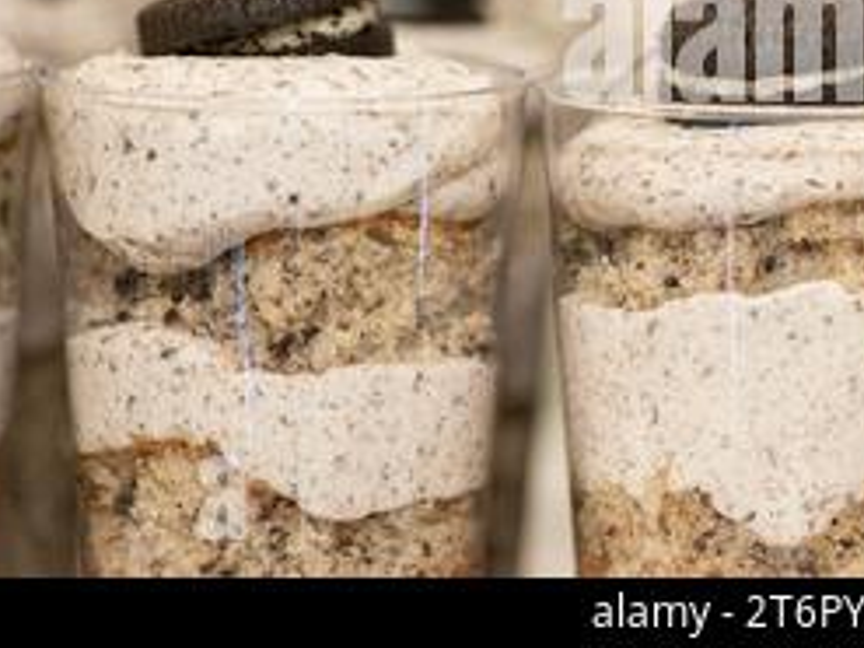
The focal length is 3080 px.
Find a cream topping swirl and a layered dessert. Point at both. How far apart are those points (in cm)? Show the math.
Cream topping swirl: pixel (267, 148), depth ≈ 31.0 cm
Layered dessert: pixel (285, 288), depth ≈ 31.2 cm
Offset across the image ≈ 1.4 cm
Depth offset = 31.2 − 31.0 = 0.2 cm
Distance = √(offset across the image² + depth offset²) = √(1.4² + 0.2²) = 1.4 cm
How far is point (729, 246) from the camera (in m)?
0.311
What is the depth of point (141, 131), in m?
0.313
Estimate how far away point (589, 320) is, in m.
0.322
